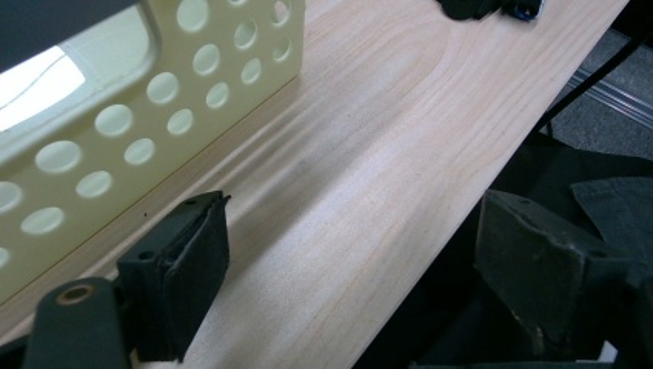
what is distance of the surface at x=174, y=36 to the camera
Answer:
3.2 in.
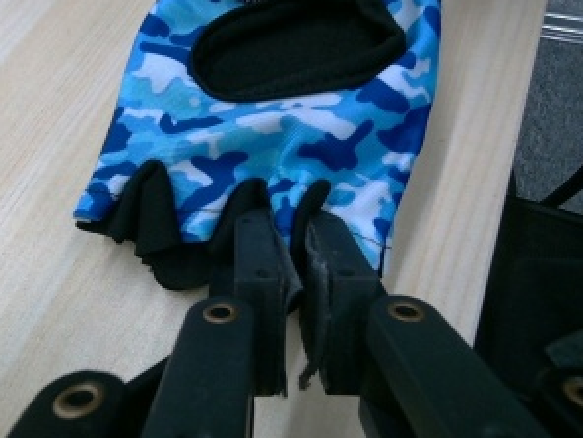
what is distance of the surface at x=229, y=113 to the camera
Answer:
4.0 in.
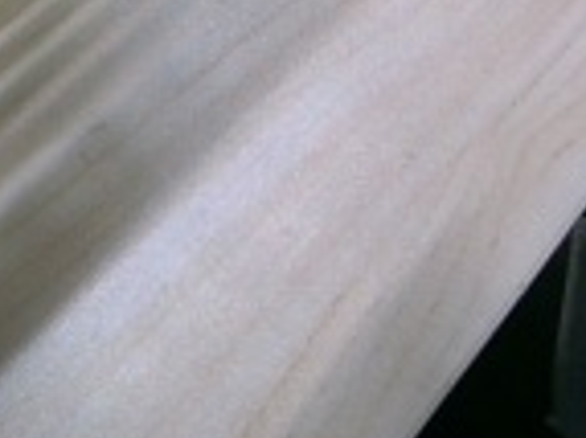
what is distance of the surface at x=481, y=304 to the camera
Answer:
4.9 in.
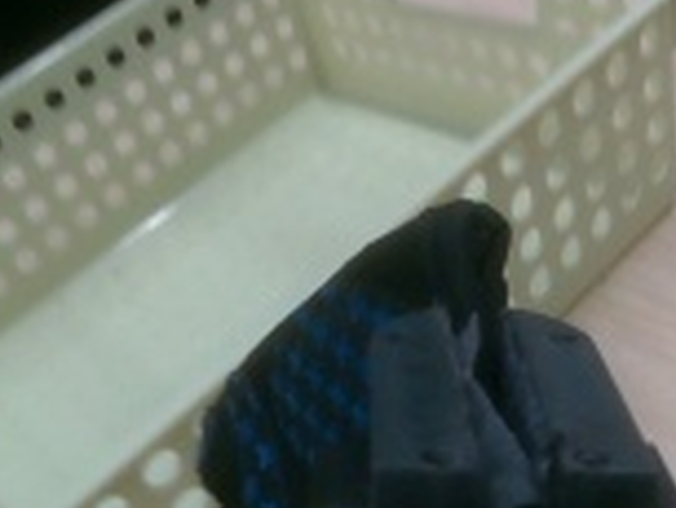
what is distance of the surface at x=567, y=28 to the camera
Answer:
12.8 in.
